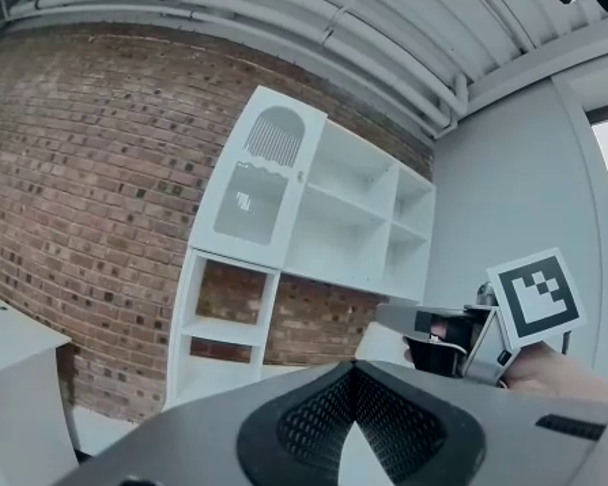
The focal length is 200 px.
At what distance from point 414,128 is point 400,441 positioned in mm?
1954

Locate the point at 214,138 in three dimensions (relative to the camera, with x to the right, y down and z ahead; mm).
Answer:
(-462, -525, 984)

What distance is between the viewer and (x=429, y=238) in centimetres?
94.1

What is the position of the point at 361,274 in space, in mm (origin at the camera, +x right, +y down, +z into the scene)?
(265, 146, 925)

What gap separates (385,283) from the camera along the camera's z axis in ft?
3.56

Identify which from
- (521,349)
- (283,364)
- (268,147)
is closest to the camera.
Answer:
(521,349)

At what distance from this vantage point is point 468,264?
97.3 cm

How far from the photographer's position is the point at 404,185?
1.06 meters

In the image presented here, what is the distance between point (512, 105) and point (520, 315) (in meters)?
1.79

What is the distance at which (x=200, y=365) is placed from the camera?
2.509ft

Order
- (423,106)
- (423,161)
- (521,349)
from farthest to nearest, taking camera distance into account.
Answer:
(423,161), (423,106), (521,349)

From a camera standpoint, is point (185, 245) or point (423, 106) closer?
point (185, 245)

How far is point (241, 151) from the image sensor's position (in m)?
0.69

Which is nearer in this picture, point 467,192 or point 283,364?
point 283,364

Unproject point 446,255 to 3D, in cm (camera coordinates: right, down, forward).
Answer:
(93.2, 6.6, 113.9)

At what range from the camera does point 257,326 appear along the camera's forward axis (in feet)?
2.62

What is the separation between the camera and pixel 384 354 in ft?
2.47

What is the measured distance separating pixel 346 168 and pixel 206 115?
31.31 inches

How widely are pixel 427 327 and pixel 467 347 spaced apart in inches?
1.50

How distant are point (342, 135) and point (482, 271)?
105.1 cm

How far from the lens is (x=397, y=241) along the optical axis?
1088mm

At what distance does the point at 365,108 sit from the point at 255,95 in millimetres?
950

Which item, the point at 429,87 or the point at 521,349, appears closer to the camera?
the point at 521,349
